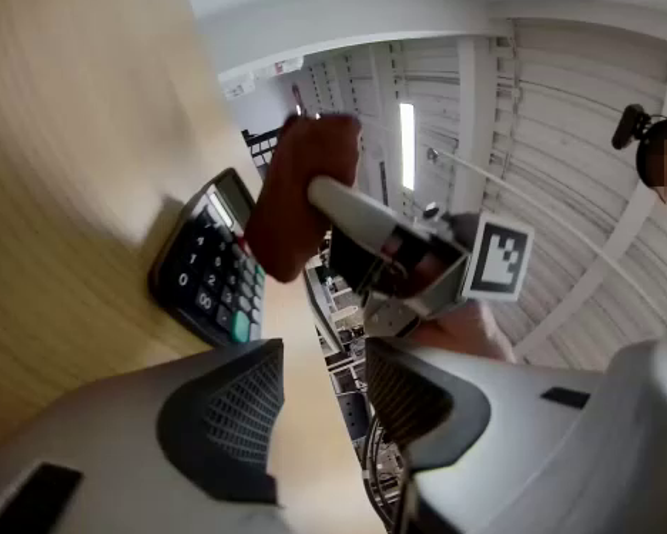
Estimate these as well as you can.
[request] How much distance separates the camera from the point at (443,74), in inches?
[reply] 66.7 inches.
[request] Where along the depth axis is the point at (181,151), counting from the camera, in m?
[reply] 0.167 metres.
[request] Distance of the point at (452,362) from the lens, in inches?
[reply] 2.7 inches.
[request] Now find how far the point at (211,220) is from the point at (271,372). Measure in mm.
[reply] 123 millimetres.
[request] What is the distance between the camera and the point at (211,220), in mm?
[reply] 151 millimetres.
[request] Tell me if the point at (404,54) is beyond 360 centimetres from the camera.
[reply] No.
